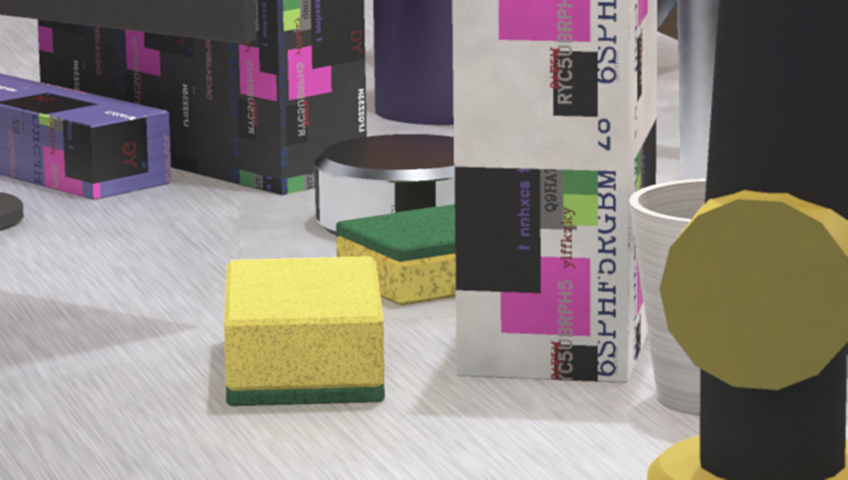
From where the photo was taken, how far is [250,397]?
1205 millimetres

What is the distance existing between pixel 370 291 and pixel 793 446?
27.9 cm

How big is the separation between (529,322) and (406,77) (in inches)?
18.89

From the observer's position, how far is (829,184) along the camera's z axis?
38.51 inches

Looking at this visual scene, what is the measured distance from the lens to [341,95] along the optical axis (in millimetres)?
1554

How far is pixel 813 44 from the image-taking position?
3.160 ft

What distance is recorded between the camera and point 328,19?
153.9cm

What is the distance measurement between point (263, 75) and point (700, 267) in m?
0.585

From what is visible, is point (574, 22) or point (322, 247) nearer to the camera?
point (574, 22)

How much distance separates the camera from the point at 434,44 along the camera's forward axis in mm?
1680

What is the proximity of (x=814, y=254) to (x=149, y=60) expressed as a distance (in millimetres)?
687

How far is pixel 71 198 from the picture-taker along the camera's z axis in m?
1.540

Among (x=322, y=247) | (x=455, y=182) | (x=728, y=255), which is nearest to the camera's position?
(x=728, y=255)

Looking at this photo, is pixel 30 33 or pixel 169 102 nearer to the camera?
pixel 169 102

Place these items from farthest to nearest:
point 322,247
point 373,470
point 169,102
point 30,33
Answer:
point 30,33, point 169,102, point 322,247, point 373,470

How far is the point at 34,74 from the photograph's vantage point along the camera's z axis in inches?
72.53

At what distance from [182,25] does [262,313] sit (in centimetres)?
16.5

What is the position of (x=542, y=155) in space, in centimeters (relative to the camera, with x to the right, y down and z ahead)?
(4.6, -3.3, 121.1)

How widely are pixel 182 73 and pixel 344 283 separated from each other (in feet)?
1.172

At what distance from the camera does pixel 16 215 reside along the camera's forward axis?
4.872ft

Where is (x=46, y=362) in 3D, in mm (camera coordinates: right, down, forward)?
(-152, 49, 1267)

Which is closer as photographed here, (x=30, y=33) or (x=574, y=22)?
(x=574, y=22)

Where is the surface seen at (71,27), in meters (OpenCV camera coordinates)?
(-0.184, -0.111, 1.640)
